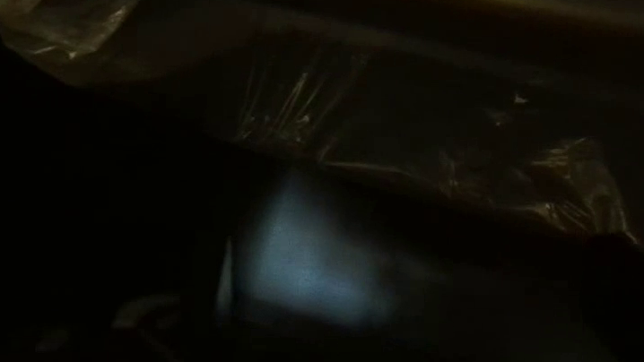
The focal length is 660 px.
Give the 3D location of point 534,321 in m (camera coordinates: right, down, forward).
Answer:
(0.189, 0.125, 0.605)

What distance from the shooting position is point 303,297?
25.18 inches

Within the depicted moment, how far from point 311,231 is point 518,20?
0.569m

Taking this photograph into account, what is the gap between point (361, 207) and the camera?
2.047ft

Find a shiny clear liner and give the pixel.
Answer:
(65, 19)

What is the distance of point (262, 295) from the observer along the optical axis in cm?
65.1

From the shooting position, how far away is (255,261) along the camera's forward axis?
2.132 feet

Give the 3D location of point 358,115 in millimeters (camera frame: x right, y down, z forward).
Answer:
(26, -47, 474)

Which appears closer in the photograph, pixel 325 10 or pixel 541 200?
pixel 325 10

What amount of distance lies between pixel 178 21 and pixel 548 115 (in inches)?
10.20

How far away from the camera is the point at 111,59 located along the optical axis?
30.1 cm

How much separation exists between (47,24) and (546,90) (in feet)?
1.056

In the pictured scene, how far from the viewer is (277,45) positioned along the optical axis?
47.7 centimetres

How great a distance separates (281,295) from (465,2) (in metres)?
0.589

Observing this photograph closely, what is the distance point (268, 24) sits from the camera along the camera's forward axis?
47.3 cm

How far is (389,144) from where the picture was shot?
1.542 feet

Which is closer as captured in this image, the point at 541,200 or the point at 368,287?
the point at 541,200
